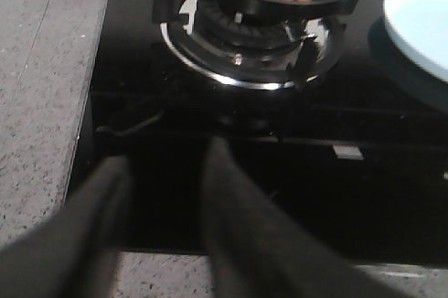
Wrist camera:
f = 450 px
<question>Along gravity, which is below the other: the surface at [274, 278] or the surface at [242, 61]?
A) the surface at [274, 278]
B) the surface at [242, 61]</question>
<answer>B</answer>
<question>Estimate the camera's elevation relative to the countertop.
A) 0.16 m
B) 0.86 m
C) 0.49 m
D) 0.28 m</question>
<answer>D</answer>
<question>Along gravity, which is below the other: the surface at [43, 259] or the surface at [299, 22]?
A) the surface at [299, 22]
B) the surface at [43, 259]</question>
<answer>A</answer>
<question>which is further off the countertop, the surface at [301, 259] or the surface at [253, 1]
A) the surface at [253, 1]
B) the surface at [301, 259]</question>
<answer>B</answer>
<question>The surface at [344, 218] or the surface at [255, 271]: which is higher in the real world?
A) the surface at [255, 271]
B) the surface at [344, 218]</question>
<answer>A</answer>
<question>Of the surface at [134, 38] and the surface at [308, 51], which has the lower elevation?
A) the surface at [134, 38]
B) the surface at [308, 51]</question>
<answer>A</answer>
